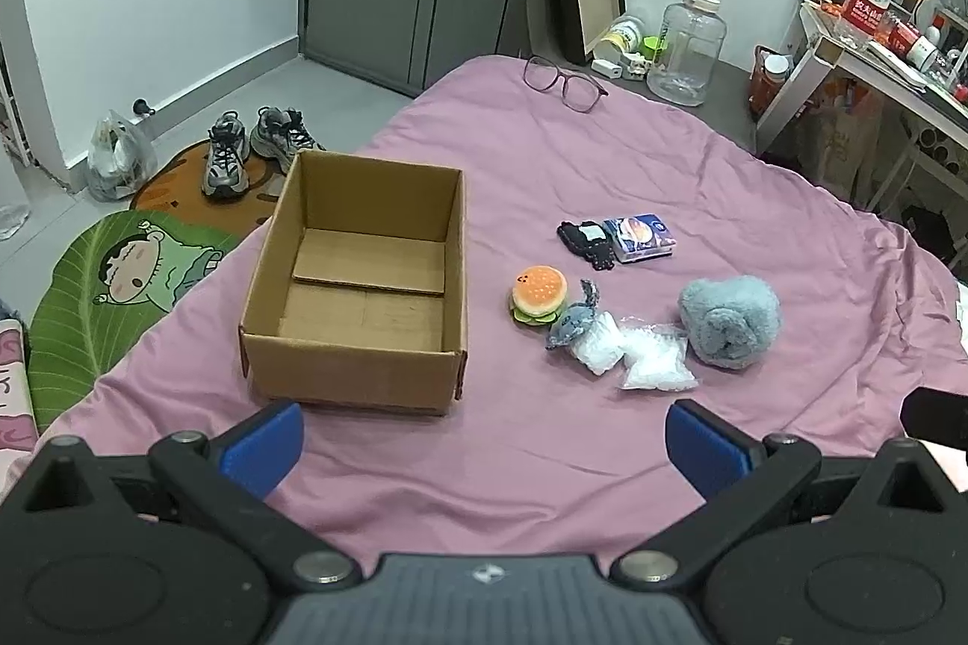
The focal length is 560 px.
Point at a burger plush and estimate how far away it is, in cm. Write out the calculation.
Pixel: (538, 295)
Edges: (525, 324), (551, 266)
Apparent size = sqrt((551 - 525)^2 + (324 - 266)^2) = 64 px
True size ≈ 6.1 cm
Depth = focal length * true size / apparent size = 560 * 6.1 / 64 = 53.4 cm
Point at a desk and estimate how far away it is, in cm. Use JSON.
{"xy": [941, 95], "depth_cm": 67.8}
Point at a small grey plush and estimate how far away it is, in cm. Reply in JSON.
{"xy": [571, 325], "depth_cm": 47.1}
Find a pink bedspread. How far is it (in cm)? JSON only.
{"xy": [642, 163], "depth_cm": 72.2}
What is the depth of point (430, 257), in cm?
54.5
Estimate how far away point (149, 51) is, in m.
1.186
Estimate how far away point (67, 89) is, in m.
0.998
